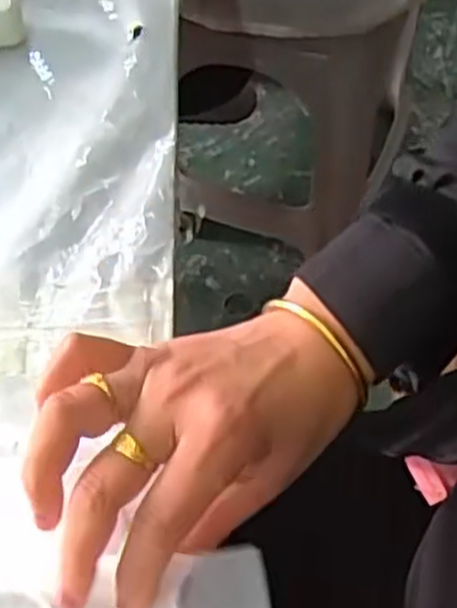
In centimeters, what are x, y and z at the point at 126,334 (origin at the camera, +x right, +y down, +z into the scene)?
(-5.2, 1.6, 40.8)

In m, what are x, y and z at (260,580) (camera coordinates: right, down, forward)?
(0.012, 0.108, 0.307)

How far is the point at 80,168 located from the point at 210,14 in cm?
45.9

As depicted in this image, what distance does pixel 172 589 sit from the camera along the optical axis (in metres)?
0.311

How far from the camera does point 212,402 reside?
0.295 metres

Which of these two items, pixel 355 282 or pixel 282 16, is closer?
pixel 355 282

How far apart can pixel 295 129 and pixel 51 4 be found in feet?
2.945

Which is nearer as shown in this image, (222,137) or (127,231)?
(127,231)

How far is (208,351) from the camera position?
325 millimetres

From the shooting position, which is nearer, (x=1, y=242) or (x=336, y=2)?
(x=1, y=242)

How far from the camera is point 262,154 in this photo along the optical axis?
4.437 ft

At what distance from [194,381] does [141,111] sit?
0.216 m

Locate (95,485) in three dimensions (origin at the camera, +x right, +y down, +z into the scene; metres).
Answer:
(-0.049, 0.067, 0.292)

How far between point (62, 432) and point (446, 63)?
129.4 cm

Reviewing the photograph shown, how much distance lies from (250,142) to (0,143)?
93.6 cm

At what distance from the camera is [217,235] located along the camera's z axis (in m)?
1.261

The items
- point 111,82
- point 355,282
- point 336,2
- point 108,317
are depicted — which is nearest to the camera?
point 355,282

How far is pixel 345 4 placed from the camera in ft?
2.663

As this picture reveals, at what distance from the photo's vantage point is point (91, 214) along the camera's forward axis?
0.437 m

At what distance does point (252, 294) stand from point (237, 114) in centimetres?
27.0

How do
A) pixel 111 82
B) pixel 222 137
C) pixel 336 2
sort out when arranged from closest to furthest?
1. pixel 111 82
2. pixel 336 2
3. pixel 222 137

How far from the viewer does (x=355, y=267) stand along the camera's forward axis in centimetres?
35.2

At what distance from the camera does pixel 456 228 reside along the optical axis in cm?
34.5
